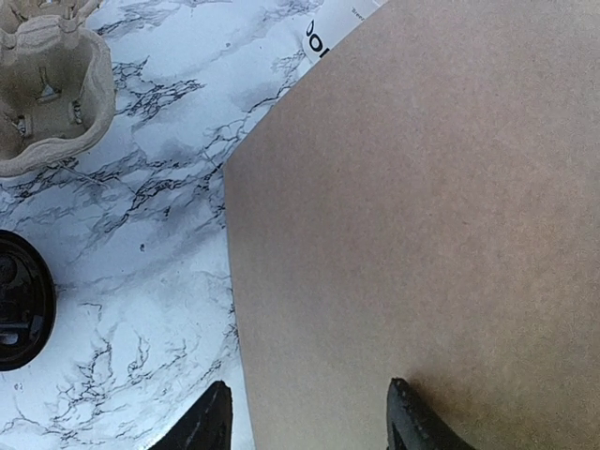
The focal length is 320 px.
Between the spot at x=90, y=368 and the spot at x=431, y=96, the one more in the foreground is the spot at x=431, y=96.
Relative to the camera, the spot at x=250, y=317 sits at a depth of 7.9 inches.
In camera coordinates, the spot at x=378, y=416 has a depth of 3.8 inches.
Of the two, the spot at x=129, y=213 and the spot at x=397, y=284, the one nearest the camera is the spot at x=397, y=284.
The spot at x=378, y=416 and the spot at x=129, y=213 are 7.8 inches apart.
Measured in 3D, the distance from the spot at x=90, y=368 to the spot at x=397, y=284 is 8.2 inches.
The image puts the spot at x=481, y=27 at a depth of 2.4 inches.
